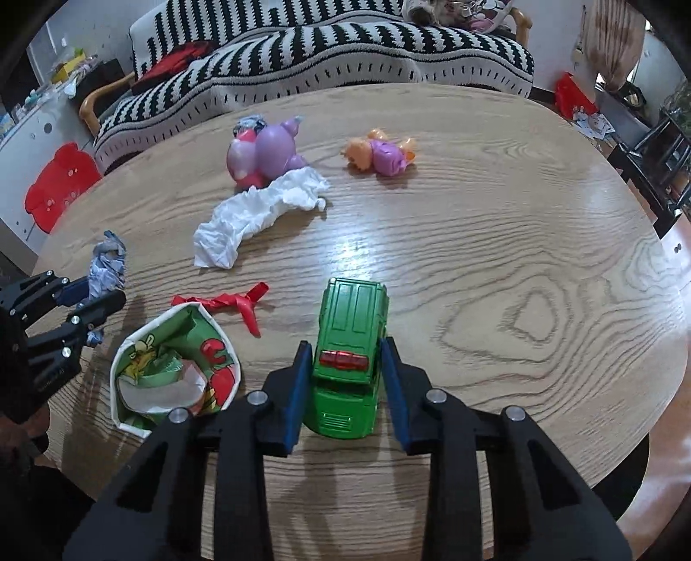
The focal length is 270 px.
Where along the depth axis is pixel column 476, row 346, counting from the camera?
From where the picture was taken, pixel column 476, row 346 is about 14.7 cm away.

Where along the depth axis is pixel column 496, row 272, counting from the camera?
From where the picture was taken, pixel column 496, row 272 is about 16.8 cm away.

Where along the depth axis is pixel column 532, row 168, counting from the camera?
From where the picture was taken, pixel column 532, row 168 is about 21.7 cm away.

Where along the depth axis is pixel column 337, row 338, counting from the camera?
From where the picture was taken, pixel column 337, row 338 is about 11.0 cm away.

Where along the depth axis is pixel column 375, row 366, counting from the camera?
From where the picture was taken, pixel column 375, row 366 is about 11.1 cm away.

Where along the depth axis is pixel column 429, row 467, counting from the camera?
From where the picture was taken, pixel column 429, row 467 is about 11.8 cm away.

